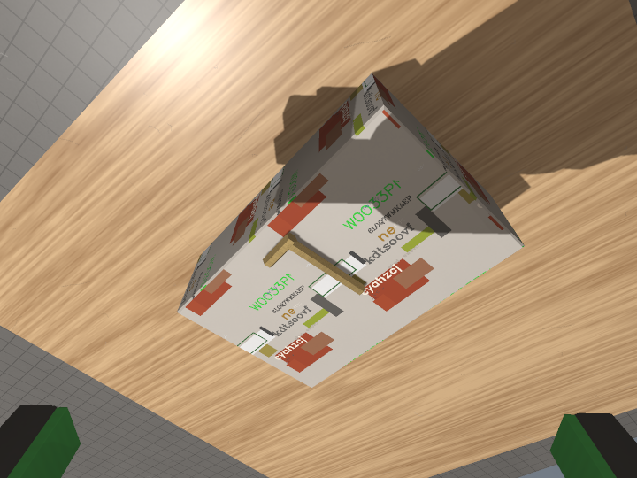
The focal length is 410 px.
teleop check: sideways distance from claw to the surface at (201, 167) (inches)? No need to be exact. About 2 in left, I think.
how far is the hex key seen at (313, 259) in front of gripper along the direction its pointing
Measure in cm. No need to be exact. It's 7 cm.
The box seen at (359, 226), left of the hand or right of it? Right, judging by the image.
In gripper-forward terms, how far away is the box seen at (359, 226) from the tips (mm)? I'd say 74 mm.
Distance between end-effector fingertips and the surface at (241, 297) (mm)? The fingertips are 88 mm from the surface at (241, 297).
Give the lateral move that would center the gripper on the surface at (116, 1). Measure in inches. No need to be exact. Roughly 3 in left for the surface at (116, 1).
